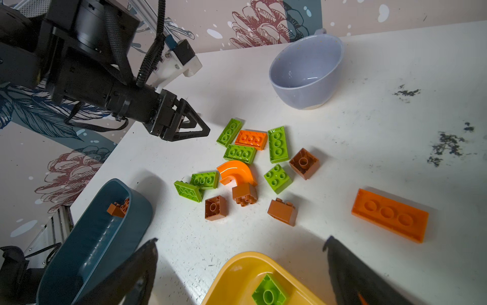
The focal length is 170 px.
**What's the distance to the green brick at pixel (278, 179) from the camera position? Answer in a sentence.**
The depth is 0.268 m.

**Which of the two, the curved orange arch or the orange plate at pixel (393, 215), is further from the camera? Answer in a sentence.**
The farther one is the curved orange arch.

**Find the true width of the green brick at pixel (278, 179). Tell me briefly.**
Somewhere near 0.030 m.

**width of the orange plate at pixel (393, 215)? Tell me briefly.**
Roughly 0.032 m.

**Find the depth of the yellow tray. Answer in a sentence.**
It's roughly 0.218 m from the lens.

